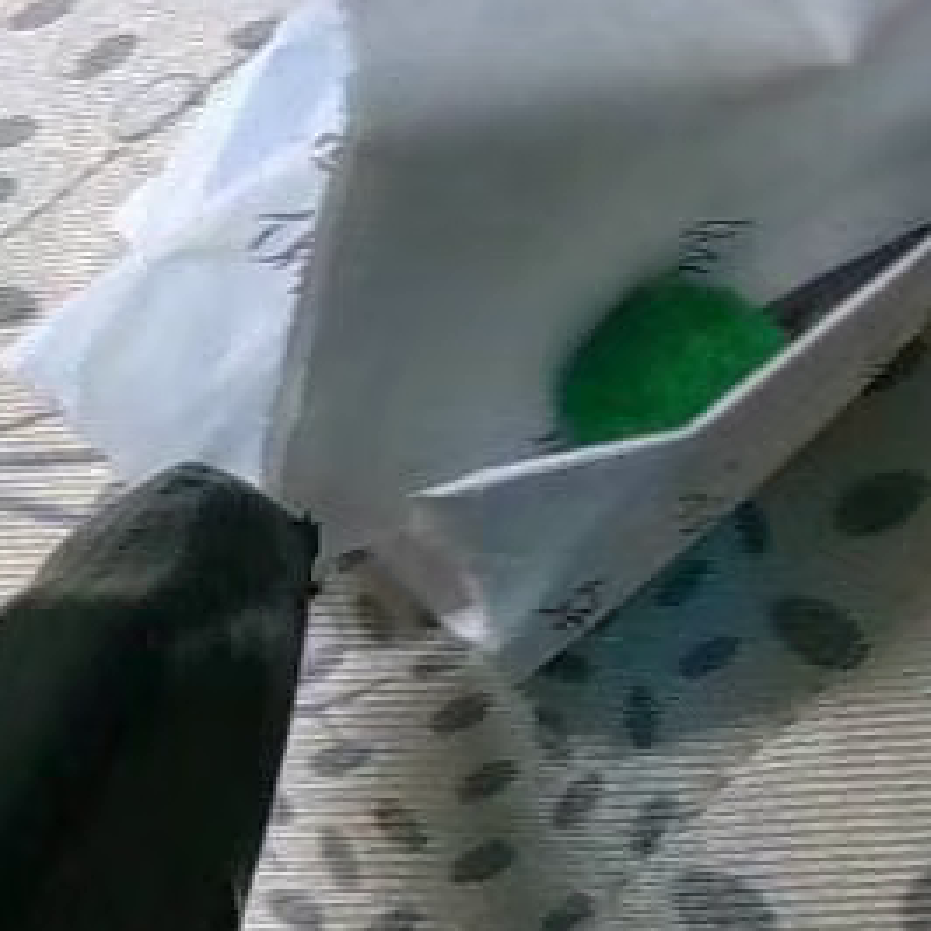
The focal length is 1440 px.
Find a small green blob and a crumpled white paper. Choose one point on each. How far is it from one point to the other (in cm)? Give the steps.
Small green blob: pixel (666, 351), depth ≈ 11.7 cm
Crumpled white paper: pixel (621, 187), depth ≈ 11.1 cm
Difference across the image ≈ 1.3 cm
Depth difference = 11.7 − 11.1 = 0.6 cm
Distance = √(difference across the image² + depth difference²) = √(1.3² + 0.6²) = 1.4 cm
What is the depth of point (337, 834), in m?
0.108
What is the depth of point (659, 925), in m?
0.101
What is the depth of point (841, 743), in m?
0.105
